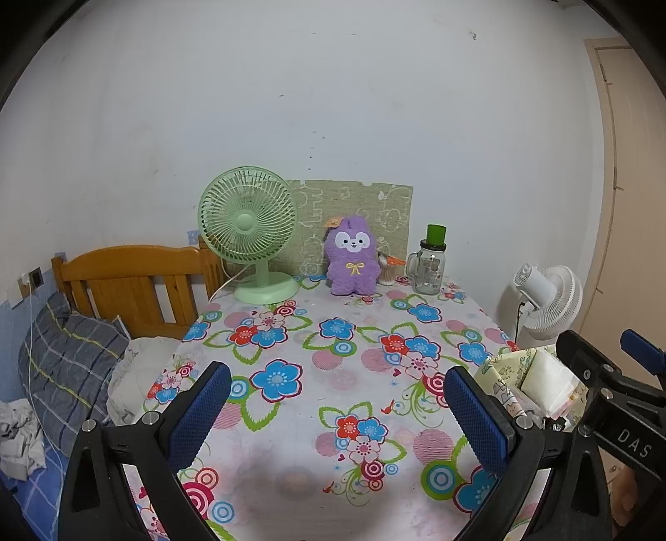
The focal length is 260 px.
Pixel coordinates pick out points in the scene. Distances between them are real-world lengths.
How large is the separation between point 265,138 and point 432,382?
70.3 cm

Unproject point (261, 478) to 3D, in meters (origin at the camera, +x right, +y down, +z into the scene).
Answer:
(-0.086, 0.215, 0.227)

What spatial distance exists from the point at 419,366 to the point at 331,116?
652 mm

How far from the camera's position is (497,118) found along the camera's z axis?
579mm

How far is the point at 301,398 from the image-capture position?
349 mm

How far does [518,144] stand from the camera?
61.6 centimetres

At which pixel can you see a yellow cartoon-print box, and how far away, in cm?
(525, 387), 27.7 cm

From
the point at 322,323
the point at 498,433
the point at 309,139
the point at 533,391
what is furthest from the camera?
the point at 309,139

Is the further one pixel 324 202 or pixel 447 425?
pixel 324 202

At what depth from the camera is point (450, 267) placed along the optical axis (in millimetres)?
799

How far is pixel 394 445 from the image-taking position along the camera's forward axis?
27.6cm

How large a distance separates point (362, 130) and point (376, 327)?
52.7cm

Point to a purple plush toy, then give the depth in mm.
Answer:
(353, 261), 639 mm

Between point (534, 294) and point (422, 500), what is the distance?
76.9 centimetres

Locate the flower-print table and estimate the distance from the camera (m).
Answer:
(316, 375), 0.395 m

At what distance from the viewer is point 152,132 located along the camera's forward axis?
0.530 metres

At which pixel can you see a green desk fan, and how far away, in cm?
(250,233), 48.8 cm

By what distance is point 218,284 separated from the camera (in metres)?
0.725

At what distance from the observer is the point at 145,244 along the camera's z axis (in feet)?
2.230

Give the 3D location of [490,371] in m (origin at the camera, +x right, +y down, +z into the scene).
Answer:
(0.190, 0.098, 0.264)

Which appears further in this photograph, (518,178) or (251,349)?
(518,178)

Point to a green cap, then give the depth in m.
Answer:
[436, 235], 0.613 m

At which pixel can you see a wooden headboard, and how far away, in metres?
(125,283), 0.694 metres
